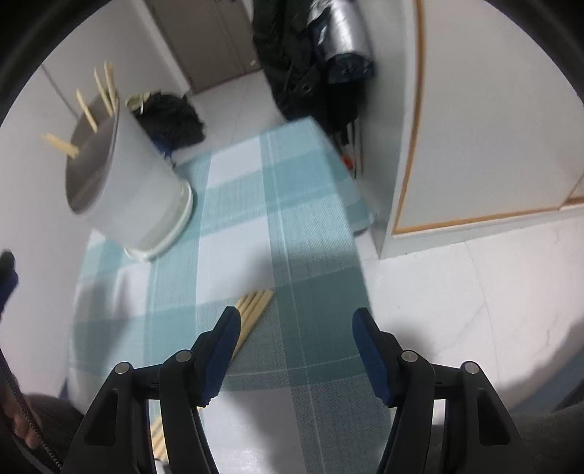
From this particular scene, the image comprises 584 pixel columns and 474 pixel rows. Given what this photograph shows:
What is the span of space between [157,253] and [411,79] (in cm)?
34.6

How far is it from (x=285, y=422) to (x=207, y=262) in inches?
5.94

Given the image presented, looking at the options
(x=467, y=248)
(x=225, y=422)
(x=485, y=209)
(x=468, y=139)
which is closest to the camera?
(x=225, y=422)

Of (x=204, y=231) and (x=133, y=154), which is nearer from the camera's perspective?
(x=133, y=154)

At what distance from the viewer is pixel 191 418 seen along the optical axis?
0.045 metres

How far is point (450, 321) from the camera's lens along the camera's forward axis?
1.553ft

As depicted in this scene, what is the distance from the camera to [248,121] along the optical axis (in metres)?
1.134

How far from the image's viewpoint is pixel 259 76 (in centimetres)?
158.7

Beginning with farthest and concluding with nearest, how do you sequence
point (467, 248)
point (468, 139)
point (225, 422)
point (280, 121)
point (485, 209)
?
point (280, 121) > point (467, 248) > point (485, 209) > point (468, 139) > point (225, 422)

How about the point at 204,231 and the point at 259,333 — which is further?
the point at 204,231

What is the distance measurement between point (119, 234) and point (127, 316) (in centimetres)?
9.3

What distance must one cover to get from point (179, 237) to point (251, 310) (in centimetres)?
12.7

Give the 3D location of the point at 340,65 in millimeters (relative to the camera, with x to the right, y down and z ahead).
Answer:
(61, -271, 236)

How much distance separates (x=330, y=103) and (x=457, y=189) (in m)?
0.293

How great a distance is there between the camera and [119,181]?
5.40 inches

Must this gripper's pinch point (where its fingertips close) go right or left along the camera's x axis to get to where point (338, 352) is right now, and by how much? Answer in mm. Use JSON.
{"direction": "right", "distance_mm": 26}

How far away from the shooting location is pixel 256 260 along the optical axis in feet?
0.608

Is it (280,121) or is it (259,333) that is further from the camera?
(280,121)

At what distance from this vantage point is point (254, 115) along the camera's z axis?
3.796 feet

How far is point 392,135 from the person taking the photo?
0.936 feet

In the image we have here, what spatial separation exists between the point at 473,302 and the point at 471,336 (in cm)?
9.5

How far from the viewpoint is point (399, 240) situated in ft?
1.671

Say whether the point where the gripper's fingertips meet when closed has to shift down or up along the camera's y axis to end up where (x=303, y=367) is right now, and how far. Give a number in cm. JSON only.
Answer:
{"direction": "down", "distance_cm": 4.0}

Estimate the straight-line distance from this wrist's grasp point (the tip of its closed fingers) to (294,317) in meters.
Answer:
0.028

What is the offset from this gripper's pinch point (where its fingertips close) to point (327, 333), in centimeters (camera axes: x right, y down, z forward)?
(1.9, 1.8, 1.6)

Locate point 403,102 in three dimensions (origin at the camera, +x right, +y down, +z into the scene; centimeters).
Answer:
(12.9, -18.3, 20.7)

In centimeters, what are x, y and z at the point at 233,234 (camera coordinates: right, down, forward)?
(-6.1, -1.7, 20.4)
